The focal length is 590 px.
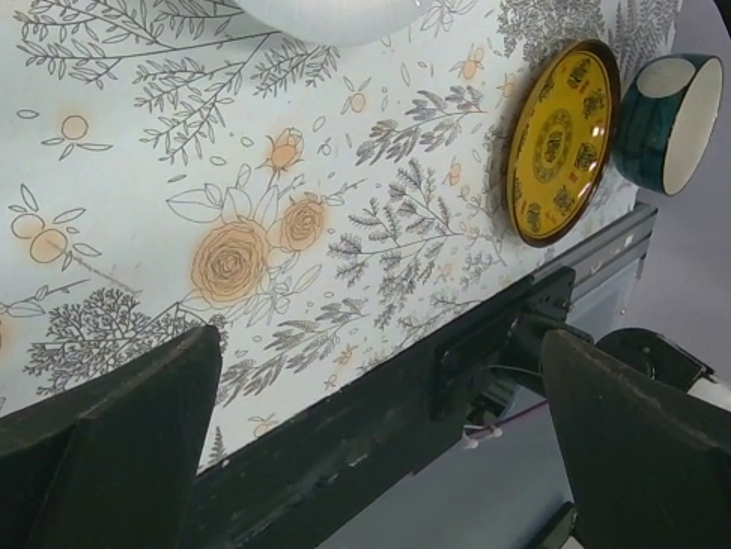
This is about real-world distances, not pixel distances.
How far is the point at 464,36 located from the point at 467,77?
0.02 metres

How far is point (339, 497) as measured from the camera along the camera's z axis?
0.40 m

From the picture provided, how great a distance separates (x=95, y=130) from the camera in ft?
0.67

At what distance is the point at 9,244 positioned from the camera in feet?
0.65

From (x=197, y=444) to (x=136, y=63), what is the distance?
0.452 feet

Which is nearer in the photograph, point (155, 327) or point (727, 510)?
point (727, 510)

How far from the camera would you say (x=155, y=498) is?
0.367 feet

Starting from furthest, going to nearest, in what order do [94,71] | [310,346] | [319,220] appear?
1. [310,346]
2. [319,220]
3. [94,71]

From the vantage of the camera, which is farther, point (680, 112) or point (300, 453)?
point (680, 112)

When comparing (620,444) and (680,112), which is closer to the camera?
(620,444)

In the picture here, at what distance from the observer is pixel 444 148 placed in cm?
34.7

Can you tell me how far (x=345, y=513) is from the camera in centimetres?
41.4

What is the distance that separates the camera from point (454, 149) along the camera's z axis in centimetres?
35.5

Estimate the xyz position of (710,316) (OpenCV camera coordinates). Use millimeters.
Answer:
(393, 48, 654)

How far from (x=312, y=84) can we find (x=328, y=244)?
8.2 cm

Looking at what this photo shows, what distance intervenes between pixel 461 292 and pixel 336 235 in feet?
0.47

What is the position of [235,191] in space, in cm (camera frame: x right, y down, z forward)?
(-5.5, -3.5, 25.3)

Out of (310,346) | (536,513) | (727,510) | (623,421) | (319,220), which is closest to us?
(727,510)

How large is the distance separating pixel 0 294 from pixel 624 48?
47.1 cm

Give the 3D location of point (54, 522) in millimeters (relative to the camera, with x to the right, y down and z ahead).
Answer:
(-41, 33, 79)

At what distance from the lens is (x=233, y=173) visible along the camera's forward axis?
249mm

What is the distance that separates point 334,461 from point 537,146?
0.26 meters

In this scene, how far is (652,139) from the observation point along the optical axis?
0.45m
